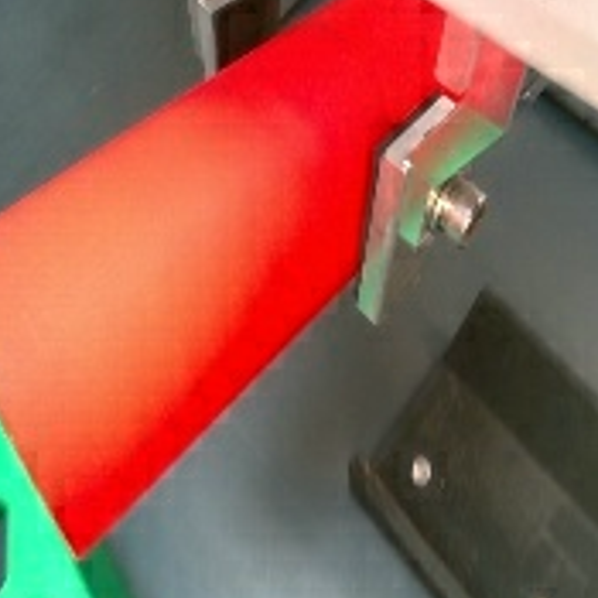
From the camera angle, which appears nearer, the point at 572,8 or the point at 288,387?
the point at 572,8

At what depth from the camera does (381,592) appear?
27.9 centimetres

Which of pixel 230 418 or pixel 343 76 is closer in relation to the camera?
pixel 343 76

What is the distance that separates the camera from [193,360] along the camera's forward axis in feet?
0.344

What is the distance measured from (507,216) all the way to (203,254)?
0.896 ft

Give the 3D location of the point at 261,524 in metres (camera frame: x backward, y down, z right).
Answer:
(-0.294, 0.094, -0.021)

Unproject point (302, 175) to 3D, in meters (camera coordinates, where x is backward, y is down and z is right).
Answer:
(-0.119, -0.020, 0.001)

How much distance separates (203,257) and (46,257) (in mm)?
29

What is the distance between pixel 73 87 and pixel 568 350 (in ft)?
1.043

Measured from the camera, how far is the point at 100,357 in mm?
93

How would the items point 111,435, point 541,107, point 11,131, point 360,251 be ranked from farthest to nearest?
point 541,107, point 11,131, point 360,251, point 111,435

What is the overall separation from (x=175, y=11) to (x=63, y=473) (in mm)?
310

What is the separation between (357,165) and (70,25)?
10.52 inches

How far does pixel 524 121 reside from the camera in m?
0.353

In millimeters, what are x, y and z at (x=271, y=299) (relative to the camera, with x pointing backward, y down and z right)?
(-117, 0, -6)

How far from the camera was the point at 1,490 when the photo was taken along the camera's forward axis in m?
0.262

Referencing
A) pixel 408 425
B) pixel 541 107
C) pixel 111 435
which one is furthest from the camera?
pixel 541 107

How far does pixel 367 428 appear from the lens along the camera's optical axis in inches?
11.99

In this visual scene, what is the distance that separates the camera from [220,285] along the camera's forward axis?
0.107 metres

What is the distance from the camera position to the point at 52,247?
96 mm

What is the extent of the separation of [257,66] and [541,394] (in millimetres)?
211

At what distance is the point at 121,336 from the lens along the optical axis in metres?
0.096

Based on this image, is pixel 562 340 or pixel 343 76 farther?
pixel 562 340
